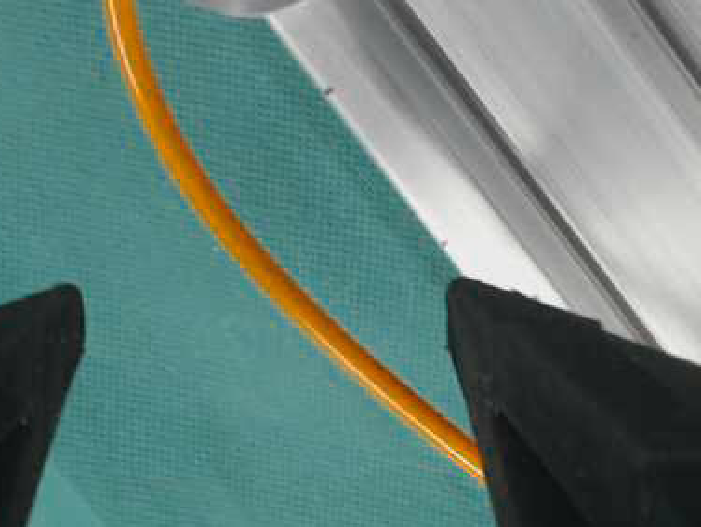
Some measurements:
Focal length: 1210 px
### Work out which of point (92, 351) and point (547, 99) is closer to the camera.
Point (547, 99).

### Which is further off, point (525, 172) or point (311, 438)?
Point (311, 438).

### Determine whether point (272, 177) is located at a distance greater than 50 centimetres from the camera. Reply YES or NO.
NO.

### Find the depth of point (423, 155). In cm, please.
19.6 centimetres.

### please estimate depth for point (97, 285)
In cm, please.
23.3 centimetres.

